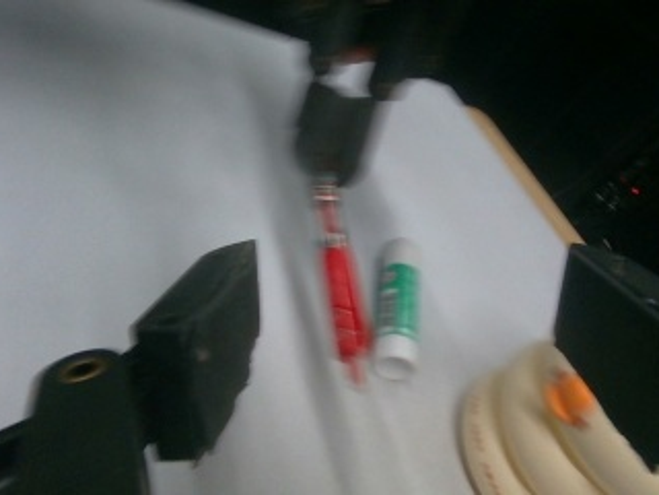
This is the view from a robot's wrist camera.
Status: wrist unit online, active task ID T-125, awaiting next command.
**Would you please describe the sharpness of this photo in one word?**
Blurry

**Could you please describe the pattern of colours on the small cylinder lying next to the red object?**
White with a green band

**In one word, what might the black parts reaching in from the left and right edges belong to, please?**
Gripper

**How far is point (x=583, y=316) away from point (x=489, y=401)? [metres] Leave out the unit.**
0.174

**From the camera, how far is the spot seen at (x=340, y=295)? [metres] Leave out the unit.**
0.164

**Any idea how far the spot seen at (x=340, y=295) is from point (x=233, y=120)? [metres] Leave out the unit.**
0.227

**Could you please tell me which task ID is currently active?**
Task T-125

